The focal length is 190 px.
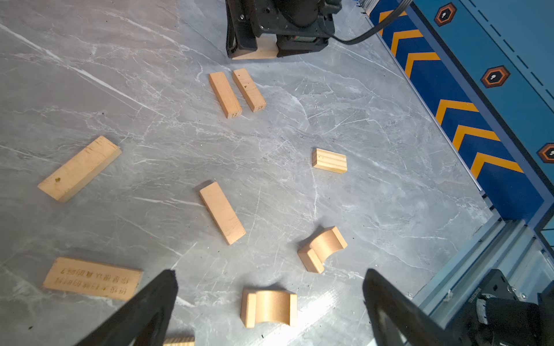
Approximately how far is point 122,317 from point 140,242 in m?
0.19

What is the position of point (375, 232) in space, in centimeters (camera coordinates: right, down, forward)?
(17.8, 10.0, 32.9)

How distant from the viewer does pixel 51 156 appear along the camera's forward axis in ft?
0.73

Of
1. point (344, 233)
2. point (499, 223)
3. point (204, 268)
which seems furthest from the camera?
point (499, 223)

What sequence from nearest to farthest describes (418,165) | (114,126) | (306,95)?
(114,126) → (306,95) → (418,165)

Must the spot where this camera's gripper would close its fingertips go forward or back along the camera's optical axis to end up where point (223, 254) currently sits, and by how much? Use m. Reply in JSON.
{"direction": "forward", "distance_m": 0.151}

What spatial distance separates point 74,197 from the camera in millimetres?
217

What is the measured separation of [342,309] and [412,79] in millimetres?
660

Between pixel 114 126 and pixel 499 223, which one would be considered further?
pixel 499 223

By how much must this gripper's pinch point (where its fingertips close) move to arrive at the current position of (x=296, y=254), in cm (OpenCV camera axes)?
(3.7, 6.2, 18.0)

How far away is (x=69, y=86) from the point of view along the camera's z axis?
0.26 metres

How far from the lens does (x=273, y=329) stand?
234mm

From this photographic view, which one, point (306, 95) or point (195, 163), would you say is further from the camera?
point (306, 95)

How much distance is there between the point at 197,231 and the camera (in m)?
0.24

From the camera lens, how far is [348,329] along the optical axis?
0.26 meters

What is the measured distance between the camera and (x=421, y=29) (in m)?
0.56

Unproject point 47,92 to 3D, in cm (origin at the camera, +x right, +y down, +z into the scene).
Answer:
(-28.1, -9.1, 24.5)

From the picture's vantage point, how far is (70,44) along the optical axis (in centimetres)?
27.5

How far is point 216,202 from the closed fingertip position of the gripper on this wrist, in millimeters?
170

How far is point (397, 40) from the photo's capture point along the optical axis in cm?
61.8

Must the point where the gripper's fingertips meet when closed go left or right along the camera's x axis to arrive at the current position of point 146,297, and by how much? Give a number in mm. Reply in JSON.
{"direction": "left", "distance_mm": 46}

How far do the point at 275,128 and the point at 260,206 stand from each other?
13.2 cm

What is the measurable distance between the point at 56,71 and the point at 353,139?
474 mm

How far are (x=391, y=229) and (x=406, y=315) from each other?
327 mm

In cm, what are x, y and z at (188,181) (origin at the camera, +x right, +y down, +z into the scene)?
(-11.0, 1.6, 26.2)

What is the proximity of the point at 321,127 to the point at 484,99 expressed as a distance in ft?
1.51
